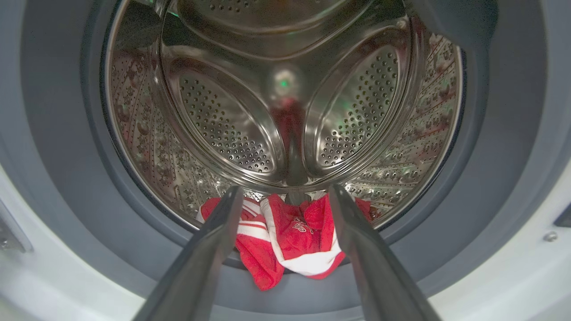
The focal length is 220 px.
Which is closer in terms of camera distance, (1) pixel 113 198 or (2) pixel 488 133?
(2) pixel 488 133

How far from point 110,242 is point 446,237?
0.874 ft

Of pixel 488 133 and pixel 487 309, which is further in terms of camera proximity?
pixel 487 309

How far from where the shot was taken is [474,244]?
0.472 feet

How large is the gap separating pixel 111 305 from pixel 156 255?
0.219ft

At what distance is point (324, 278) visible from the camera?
8.73 inches

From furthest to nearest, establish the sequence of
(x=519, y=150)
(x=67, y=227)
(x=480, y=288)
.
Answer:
(x=480, y=288), (x=67, y=227), (x=519, y=150)

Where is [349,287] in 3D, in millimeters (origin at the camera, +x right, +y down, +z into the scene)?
(63, 115, 214)

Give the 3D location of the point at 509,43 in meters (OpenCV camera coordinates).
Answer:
(0.107, -0.062, 0.097)

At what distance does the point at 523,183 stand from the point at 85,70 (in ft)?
1.03

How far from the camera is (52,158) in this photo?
0.14 metres

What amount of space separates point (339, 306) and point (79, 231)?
0.23 meters

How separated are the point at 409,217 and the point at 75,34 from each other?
0.964 ft

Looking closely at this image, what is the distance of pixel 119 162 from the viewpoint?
0.704ft

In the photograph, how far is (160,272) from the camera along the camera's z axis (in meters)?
0.20

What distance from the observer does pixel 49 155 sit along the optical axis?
0.14 metres

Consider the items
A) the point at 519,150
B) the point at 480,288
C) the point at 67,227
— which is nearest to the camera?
the point at 519,150

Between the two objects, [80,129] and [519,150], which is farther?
[80,129]

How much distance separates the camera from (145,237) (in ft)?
0.68

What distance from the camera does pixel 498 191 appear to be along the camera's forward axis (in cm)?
13.0

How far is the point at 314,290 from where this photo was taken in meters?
0.22

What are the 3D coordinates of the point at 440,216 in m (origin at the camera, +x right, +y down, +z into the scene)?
(0.120, 0.034, 0.166)

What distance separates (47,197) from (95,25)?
0.427ft
